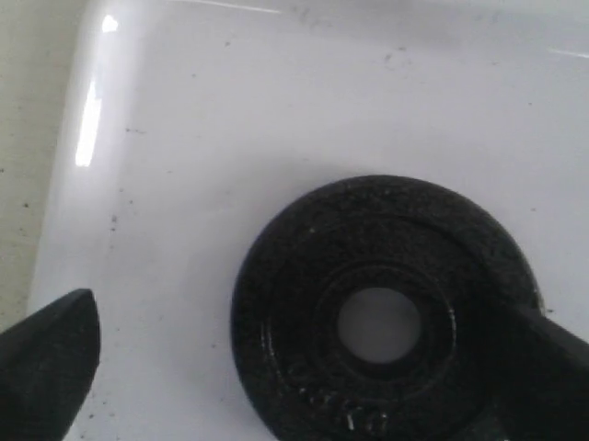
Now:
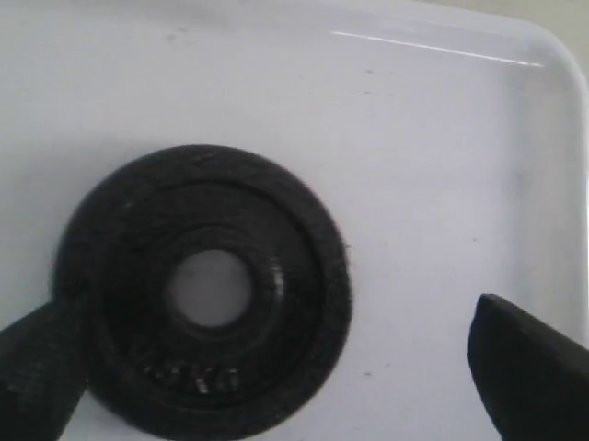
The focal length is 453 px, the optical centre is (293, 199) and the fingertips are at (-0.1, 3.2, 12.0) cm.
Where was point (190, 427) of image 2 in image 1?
out of view
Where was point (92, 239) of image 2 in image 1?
[273, 257]
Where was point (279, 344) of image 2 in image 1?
[439, 402]
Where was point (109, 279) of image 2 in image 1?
[282, 297]
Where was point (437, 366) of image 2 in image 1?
out of view
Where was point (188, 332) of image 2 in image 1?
[345, 367]
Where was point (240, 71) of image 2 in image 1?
[454, 96]
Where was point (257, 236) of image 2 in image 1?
[436, 282]
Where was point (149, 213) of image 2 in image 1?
[329, 241]
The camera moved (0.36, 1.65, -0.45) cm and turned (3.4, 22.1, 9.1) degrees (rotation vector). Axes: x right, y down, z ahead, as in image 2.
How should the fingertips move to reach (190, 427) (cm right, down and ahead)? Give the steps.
Same point in image 1: out of view, so can't triangulate
Depth ~ 13.4 cm
Right of the camera = (x - centre x) * depth / focal length = (190 - 293) * 13.4 / 453 = -3.0 cm
Down from the camera = (y - centre y) * depth / focal length = (427 - 199) * 13.4 / 453 = 6.7 cm
From the fingertips = (right, down, depth) - fingertips = (-3.0, 6.7, 13.4) - (-0.1, 3.2, 12.0) = (-2.9, 3.5, 1.4) cm
Between the fingers? no
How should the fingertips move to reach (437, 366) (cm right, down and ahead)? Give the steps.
Same point in image 1: out of view, so can't triangulate
Depth ~ 16.5 cm
Right of the camera = (x - centre x) * depth / focal length = (437 - 293) * 16.5 / 453 = 5.2 cm
Down from the camera = (y - centre y) * depth / focal length = (366 - 199) * 16.5 / 453 = 6.1 cm
From the fingertips = (right, down, depth) - fingertips = (5.2, 6.1, 16.5) - (-0.1, 3.2, 12.0) = (5.3, 2.9, 4.5) cm
Between the fingers? no
